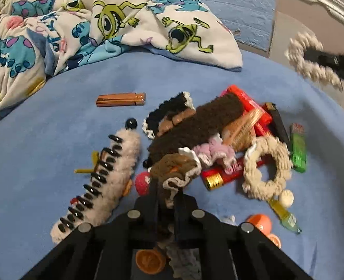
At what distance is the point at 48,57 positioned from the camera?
30.4 centimetres

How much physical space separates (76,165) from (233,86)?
0.24 m

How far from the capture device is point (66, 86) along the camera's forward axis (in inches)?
11.62

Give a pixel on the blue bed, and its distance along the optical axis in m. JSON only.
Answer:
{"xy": [39, 149], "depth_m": 0.176}

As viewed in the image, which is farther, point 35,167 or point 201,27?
point 201,27

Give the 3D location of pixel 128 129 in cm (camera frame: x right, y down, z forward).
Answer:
(-3.9, -0.9, 14.1)

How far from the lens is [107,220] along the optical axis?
0.398 ft

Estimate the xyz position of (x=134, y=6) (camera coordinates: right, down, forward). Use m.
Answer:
(-0.115, -0.432, 0.373)

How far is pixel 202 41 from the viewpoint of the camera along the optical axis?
0.953ft

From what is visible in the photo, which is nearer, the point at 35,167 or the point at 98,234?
the point at 98,234

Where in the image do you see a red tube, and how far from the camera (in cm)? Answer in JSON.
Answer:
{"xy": [222, 176], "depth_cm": 14.1}

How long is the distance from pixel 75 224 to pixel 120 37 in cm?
42.1

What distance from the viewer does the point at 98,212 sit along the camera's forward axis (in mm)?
109

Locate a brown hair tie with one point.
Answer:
(175, 168)

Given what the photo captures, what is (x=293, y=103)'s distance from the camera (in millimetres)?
229

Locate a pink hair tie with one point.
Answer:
[215, 150]

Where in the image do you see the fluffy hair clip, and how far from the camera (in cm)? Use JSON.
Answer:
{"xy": [109, 178], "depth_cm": 12.4}

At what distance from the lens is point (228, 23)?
492 mm

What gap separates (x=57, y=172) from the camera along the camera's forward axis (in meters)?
0.15

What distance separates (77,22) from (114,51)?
0.663ft

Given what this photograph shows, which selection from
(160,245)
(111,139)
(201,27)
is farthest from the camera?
(201,27)

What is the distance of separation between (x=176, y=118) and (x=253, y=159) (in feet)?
0.27
